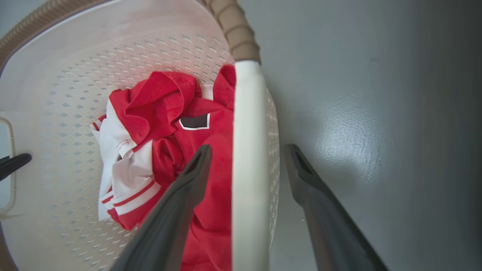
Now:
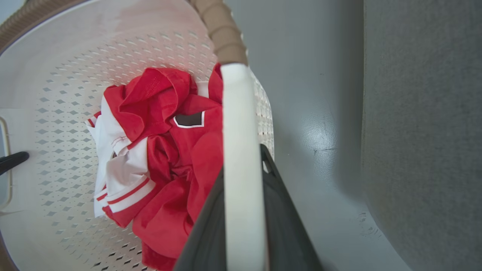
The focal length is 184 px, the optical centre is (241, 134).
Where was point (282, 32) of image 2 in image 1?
[300, 15]
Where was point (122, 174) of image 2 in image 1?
moved
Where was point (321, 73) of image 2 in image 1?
[383, 97]
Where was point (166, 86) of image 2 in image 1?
moved
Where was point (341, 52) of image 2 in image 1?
[431, 52]
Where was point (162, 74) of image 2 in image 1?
moved
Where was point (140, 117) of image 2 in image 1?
moved
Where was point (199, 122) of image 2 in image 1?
moved
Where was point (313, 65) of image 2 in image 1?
[366, 79]
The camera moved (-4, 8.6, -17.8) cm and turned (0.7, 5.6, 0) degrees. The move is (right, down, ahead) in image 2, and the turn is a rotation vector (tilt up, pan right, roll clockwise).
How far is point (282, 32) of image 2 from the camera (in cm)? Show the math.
Match in image 1: (300, 15)
Lens distortion: small
Without the rotation = (300, 15) rotated by (-0.7, -5.6, 0) degrees = (280, 21)
Disparity in y = 21 - 32 = -11 px
Pixels from centre = 21 - 134 = -113 px
Depth = (focal length · move down - pixels from centre · move ahead) / disparity = (184 · 8.6 - (-113) · (-17.8)) / (-11) = (1582.4 - 2011.4) / (-11) = -429 / (-11) = 39.0 cm
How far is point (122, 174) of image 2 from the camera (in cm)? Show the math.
Match in image 1: it moved, so can't triangulate
Estimated depth ≈ 17.9 cm
